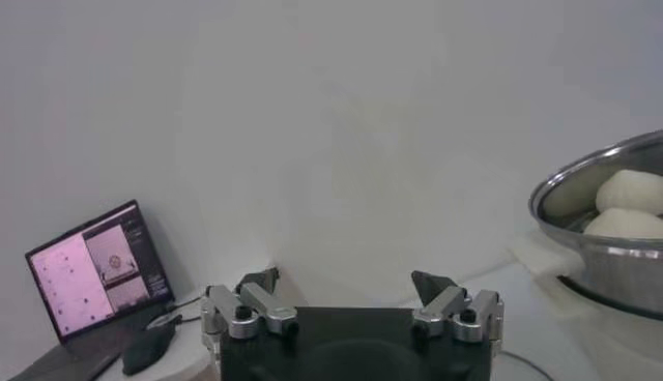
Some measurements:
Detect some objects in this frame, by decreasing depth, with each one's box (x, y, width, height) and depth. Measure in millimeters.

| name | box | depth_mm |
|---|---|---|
| black laptop | [11, 201, 162, 180] | 820 |
| black computer mouse | [122, 324, 53, 52] | 524 |
| white steamed bun | [596, 170, 67, 45] | 407 |
| white steamed bun | [584, 208, 79, 31] | 338 |
| metal steamer pot | [529, 130, 134, 190] | 283 |

